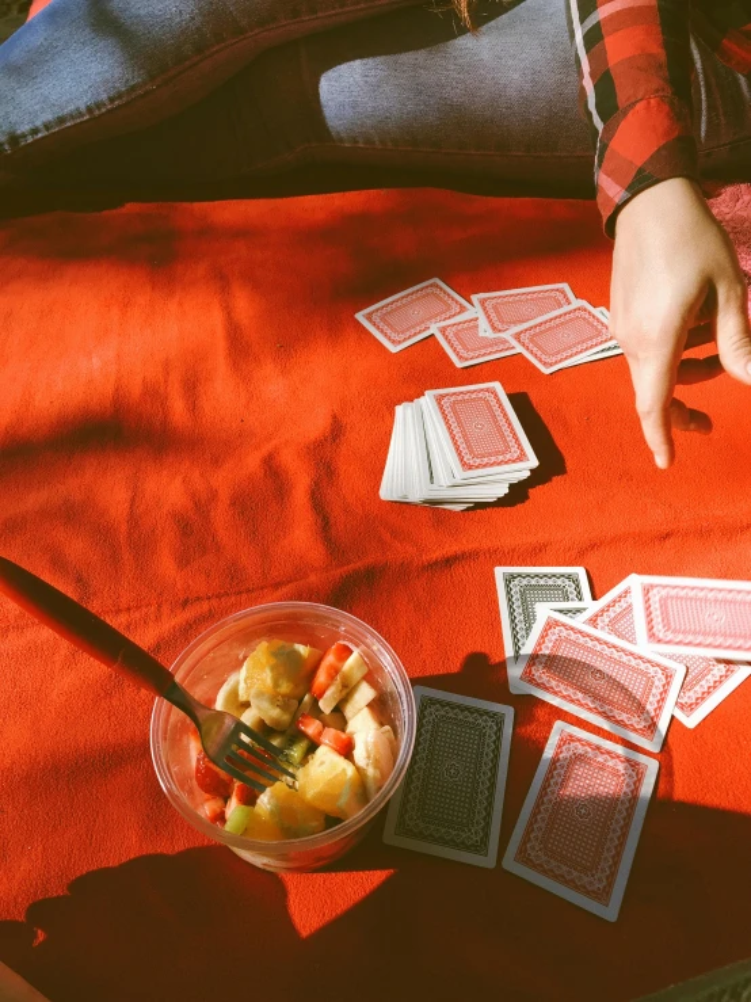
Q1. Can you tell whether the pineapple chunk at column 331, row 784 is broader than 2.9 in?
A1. No

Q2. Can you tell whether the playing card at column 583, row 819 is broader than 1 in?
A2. Yes

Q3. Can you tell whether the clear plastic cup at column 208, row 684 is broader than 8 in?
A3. No

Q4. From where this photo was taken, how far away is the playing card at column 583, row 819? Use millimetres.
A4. 464 mm

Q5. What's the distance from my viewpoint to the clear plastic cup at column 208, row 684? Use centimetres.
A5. 47.3 cm

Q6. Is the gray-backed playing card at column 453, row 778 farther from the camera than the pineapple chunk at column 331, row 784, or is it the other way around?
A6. The gray-backed playing card

